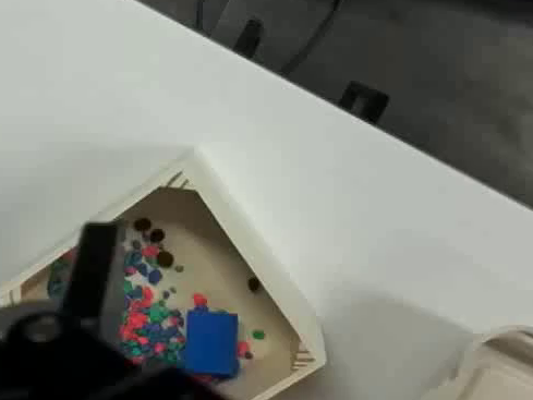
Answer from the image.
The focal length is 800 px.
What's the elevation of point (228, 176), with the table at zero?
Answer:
Its height is 0.0 cm.
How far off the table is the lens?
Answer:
The camera is at 47.3 cm.
